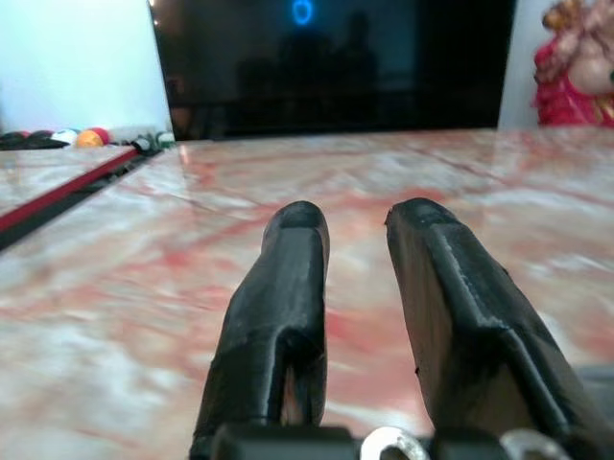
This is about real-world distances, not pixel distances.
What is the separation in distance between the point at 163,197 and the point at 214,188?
6.7 cm

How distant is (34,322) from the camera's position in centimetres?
26.5

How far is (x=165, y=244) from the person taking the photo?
364mm

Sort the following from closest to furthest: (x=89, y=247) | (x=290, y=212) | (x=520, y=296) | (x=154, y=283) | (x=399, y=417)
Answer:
(x=520, y=296) → (x=290, y=212) → (x=399, y=417) → (x=154, y=283) → (x=89, y=247)

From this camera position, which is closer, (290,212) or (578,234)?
(290,212)

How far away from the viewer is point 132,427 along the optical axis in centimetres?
18.2

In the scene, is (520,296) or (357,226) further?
(357,226)

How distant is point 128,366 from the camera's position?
219 mm

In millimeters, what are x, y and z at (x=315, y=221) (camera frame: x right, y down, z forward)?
(3, -1, 87)

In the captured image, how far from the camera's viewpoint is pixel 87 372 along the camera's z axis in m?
0.217

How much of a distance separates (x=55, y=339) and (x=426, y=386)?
255 millimetres

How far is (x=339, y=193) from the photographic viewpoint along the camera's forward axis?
1.490ft

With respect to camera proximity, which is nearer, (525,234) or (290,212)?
(290,212)

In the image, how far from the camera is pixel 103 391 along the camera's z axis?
0.668 feet

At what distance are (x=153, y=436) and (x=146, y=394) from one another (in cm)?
2.8

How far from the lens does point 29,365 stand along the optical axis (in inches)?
8.88

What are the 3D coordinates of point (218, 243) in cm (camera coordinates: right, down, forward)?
(-7.9, 1.6, 35.7)

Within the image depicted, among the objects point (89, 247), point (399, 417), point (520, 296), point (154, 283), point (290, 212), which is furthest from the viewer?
point (89, 247)

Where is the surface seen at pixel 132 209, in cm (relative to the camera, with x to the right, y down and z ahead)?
(-20.9, -2.1, 46.7)

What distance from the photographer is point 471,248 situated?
2.77 inches

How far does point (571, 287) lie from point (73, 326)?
34.4 cm

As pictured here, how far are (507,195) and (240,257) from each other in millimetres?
302

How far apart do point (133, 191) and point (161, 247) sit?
21.7 cm
